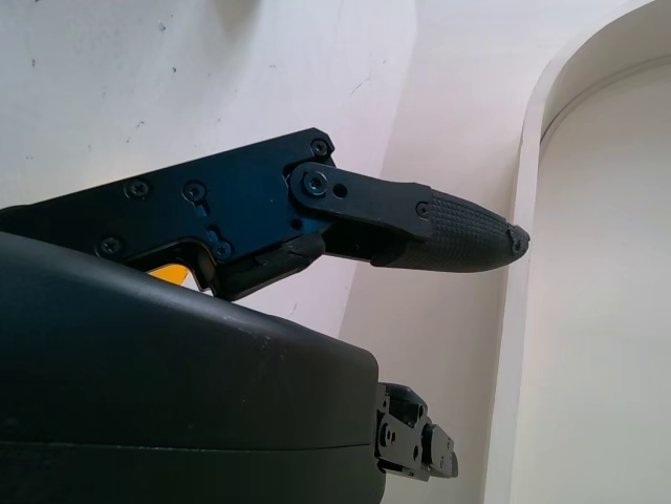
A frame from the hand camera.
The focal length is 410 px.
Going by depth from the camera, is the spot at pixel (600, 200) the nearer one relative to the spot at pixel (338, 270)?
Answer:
No
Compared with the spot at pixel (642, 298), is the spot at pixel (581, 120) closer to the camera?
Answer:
No
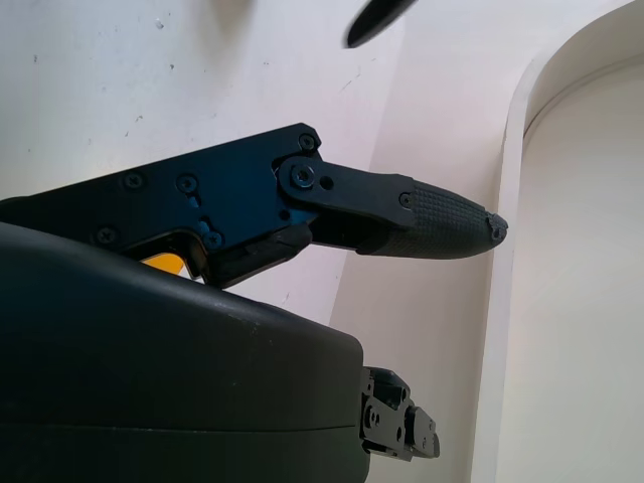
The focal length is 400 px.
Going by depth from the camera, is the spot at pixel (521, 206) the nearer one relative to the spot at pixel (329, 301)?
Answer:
No
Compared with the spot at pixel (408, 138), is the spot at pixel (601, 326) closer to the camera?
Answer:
Yes
